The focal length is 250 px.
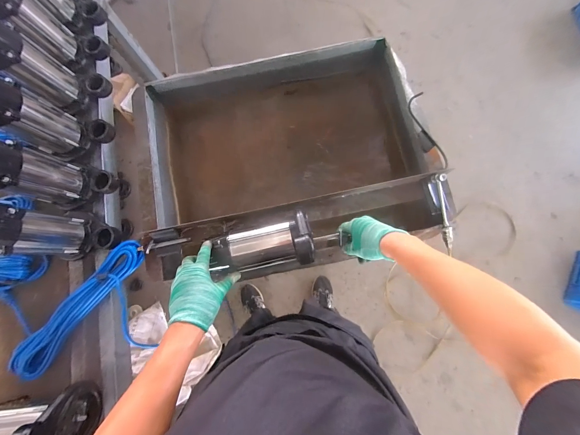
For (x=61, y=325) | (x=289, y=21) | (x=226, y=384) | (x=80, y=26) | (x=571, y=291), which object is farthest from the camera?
(x=289, y=21)

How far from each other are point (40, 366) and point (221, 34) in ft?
5.787

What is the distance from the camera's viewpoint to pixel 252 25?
1569 mm

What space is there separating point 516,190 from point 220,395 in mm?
1685

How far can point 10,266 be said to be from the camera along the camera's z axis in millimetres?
592

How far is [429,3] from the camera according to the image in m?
1.710

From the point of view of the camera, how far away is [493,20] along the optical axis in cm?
159.2

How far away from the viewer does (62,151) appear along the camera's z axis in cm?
65.4

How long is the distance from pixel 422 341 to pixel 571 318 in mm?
726

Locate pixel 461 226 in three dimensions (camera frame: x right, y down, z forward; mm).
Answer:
(961, 49, 1416)

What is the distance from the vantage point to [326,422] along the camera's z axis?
23.7 cm

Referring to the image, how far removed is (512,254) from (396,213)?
1030 millimetres

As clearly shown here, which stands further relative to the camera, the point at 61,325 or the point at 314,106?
the point at 314,106

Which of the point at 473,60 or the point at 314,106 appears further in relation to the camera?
the point at 473,60

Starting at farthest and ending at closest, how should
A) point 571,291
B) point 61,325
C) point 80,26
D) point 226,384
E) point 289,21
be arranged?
point 289,21, point 571,291, point 80,26, point 61,325, point 226,384

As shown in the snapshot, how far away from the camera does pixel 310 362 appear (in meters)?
0.351

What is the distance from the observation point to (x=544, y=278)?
127.8 cm

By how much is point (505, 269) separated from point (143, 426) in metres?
1.637

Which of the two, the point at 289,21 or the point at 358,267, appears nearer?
the point at 358,267

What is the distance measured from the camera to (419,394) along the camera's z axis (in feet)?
3.993

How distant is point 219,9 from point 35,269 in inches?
67.35

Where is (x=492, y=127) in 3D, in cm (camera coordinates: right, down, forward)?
(105.6, -46.8, 131.5)

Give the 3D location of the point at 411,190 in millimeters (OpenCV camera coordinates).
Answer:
(291, -64, 606)
